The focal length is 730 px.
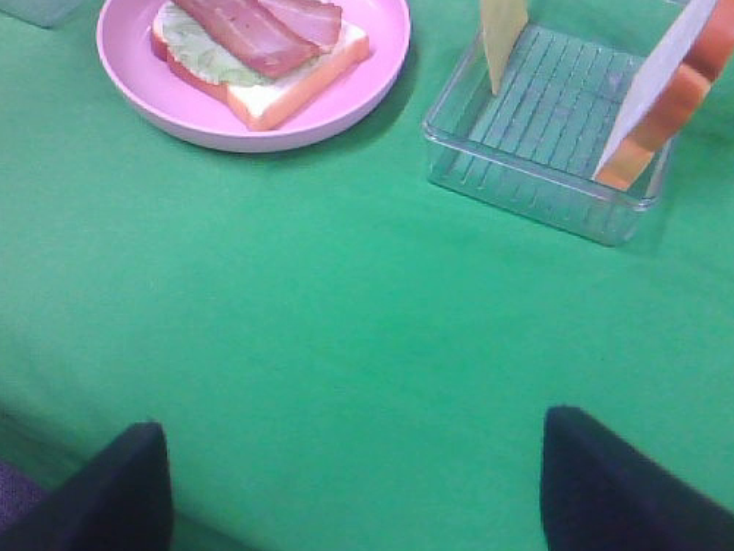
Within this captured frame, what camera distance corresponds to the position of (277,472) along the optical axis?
1.148 ft

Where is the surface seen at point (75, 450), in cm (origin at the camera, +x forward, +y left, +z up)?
(37.3, 15.0, -9.0)

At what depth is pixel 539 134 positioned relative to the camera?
47.8 cm

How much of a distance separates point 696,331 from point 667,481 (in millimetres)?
337

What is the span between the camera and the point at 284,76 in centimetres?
46.6

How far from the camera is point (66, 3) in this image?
0.533m

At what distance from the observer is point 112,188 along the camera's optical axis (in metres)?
0.442

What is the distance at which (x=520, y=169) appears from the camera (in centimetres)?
40.6

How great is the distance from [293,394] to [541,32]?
33.0 centimetres

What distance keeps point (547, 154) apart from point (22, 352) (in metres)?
0.329

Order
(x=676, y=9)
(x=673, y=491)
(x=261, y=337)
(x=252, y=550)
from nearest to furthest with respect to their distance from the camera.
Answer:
(x=673, y=491)
(x=252, y=550)
(x=261, y=337)
(x=676, y=9)

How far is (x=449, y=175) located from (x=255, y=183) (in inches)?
4.64

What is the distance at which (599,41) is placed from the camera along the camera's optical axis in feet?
1.746

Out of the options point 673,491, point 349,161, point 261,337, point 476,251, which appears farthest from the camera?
point 349,161

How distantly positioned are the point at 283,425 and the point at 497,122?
0.247 metres

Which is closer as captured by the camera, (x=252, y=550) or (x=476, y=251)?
(x=252, y=550)

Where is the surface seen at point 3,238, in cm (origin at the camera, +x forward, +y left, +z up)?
(41.9, 21.0, 2.2)

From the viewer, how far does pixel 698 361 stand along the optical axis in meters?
0.392

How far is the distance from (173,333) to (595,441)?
0.315 meters

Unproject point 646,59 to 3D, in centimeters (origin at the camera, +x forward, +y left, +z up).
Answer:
(48.8, -18.3, 14.1)

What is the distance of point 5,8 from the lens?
52.8cm

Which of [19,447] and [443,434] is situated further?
[19,447]
